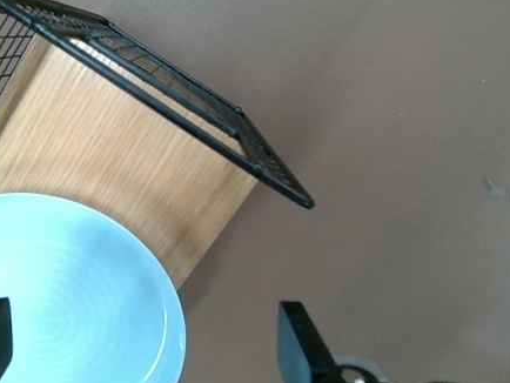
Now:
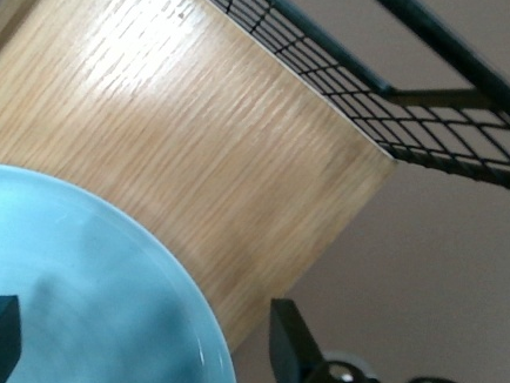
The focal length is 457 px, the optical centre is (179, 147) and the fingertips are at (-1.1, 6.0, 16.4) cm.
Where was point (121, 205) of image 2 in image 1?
[99, 205]
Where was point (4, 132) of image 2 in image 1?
[20, 167]
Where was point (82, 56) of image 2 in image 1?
[61, 115]
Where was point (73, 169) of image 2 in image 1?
[67, 185]
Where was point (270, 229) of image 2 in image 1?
[195, 208]
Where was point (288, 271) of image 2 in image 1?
[210, 233]
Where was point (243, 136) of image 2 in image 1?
[171, 154]
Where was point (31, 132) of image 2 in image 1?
[37, 165]
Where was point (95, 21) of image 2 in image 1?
[67, 92]
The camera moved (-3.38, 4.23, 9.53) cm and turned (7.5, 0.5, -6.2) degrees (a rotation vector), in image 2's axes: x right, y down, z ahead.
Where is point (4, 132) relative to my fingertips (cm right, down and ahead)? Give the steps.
Match in image 1: (20, 167)
Lens distortion: small
Without the rotation = (20, 167) rotated by (-7.5, -0.5, 6.2) degrees = (9, 210)
Parallax in y = 210 - 132 = 78 px
Pixels from centre = 210 - 147 = 63 px
Depth = (focal length * move down - pixels from centre * move ahead) / parallax = (457 * 4.23 - 63 * 9.53) / 78 = (1933.11 - 600.39) / 78 = 1332.72 / 78 = 17.1 cm
Right of the camera = (x - centre x) * depth / focal length = (4 - 179) * 17.1 / 457 = -6.5 cm
Down from the camera = (y - centre y) * depth / focal length = (132 - 147) * 17.1 / 457 = -0.6 cm
Offset = (right, down, depth) - fingertips = (-6.5, -0.6, 17.1) - (-1.1, 6.0, 16.4) = (-5.4, -6.6, 0.7) cm
Between the fingers? no
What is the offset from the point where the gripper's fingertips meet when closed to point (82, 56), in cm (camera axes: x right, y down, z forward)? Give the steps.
Match in image 1: (61, 115)
Lens distortion: small
Without the rotation = (61, 115) rotated by (-7.5, -0.5, 6.2) degrees = (58, 162)
Parallax in y = 162 - 56 = 106 px
Pixels from centre = 162 - 147 = 15 px
Depth = (focal length * move down - pixels from centre * move ahead) / parallax = (457 * 4.23 - 15 * 9.53) / 106 = (1933.11 - 142.95) / 106 = 1790.16 / 106 = 16.9 cm
Right of the camera = (x - centre x) * depth / focal length = (82 - 179) * 16.9 / 457 = -3.6 cm
Down from the camera = (y - centre y) * depth / focal length = (56 - 147) * 16.9 / 457 = -3.4 cm
Offset = (right, down, depth) - fingertips = (-3.6, -3.4, 16.9) - (-1.1, 6.0, 16.4) = (-2.5, -9.4, 0.5) cm
Between the fingers? no
